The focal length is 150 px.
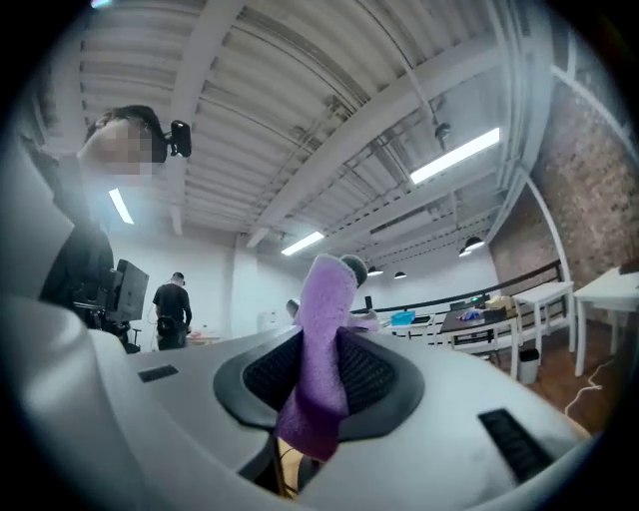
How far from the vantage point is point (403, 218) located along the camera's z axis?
2.904 meters

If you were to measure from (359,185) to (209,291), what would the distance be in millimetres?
3656

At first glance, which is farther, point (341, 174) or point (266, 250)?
point (266, 250)

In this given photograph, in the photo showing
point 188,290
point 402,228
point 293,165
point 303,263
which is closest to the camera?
point 293,165

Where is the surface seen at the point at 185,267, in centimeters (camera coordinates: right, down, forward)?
(-282.4, 34.2, 250.6)

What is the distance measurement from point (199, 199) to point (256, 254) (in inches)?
71.18

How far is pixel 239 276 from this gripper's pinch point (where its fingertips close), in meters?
3.548

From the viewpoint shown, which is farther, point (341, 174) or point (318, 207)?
point (318, 207)

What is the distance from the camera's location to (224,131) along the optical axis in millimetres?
1243

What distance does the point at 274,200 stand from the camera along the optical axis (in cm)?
243.4

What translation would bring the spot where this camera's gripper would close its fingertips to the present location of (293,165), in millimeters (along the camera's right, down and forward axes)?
(-369, -1241, 1773)

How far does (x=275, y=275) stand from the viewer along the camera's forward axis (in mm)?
3934

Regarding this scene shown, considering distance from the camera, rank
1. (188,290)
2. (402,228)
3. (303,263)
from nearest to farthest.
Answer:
1. (188,290)
2. (402,228)
3. (303,263)

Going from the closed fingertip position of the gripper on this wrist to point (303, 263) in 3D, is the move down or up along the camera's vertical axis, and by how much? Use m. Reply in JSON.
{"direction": "down", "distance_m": 0.337}

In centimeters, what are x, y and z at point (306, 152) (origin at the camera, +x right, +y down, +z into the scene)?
(-18.4, -126.9, 170.7)

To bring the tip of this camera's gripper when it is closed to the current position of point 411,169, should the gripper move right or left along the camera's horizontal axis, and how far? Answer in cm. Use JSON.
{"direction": "right", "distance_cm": 144.4}

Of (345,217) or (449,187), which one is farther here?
(345,217)

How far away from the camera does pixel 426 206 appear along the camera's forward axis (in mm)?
2597

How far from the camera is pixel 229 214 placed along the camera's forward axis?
8.858 feet

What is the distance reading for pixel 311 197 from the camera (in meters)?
2.527

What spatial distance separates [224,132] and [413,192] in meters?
3.065

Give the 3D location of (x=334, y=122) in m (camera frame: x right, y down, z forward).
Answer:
(0.160, -1.429, 1.352)

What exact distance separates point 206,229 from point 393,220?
429.0 centimetres

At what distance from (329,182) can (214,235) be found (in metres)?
2.899

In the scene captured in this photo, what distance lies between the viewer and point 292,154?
67.51 inches

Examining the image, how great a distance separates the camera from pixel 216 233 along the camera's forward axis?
316.5cm

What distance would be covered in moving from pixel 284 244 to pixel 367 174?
2.978 meters
